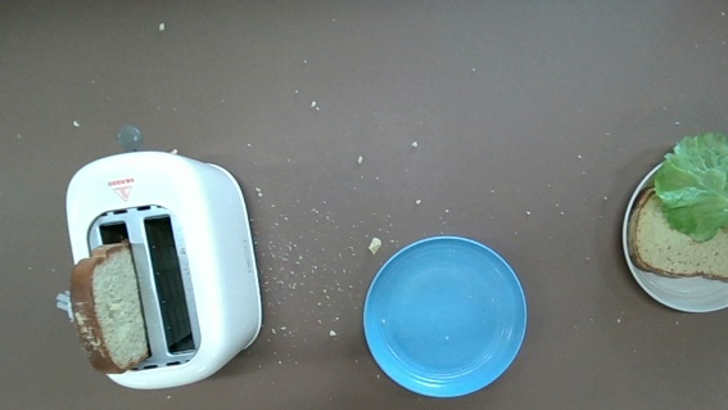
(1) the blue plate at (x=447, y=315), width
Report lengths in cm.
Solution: 19.9 cm.
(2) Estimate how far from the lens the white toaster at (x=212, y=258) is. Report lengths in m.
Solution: 0.461 m.
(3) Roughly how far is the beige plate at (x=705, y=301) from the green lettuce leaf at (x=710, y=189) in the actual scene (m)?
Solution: 0.142 m.
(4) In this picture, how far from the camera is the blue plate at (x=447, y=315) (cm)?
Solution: 62.1 cm.
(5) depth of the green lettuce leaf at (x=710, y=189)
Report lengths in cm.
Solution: 56.7 cm.
